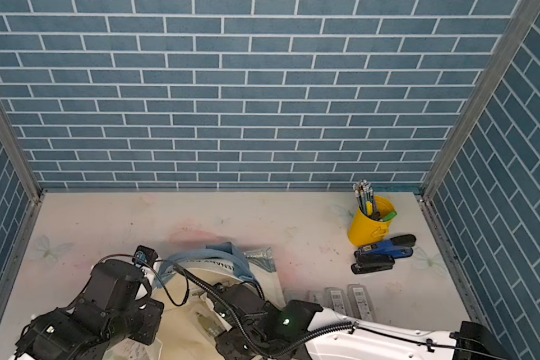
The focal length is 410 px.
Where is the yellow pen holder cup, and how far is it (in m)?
(364, 231), 1.046 m
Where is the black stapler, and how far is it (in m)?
(365, 263), 1.048 m
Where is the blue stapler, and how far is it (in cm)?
(401, 245), 107.2 cm
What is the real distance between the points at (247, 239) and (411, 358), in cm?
67.3
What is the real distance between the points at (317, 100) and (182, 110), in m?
0.34
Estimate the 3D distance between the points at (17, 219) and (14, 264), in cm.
14.2
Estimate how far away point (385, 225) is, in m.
1.04
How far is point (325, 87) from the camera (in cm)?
101.8
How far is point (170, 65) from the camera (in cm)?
97.7
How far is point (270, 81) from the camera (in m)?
1.00
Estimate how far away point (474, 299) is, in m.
1.07
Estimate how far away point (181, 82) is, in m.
1.01
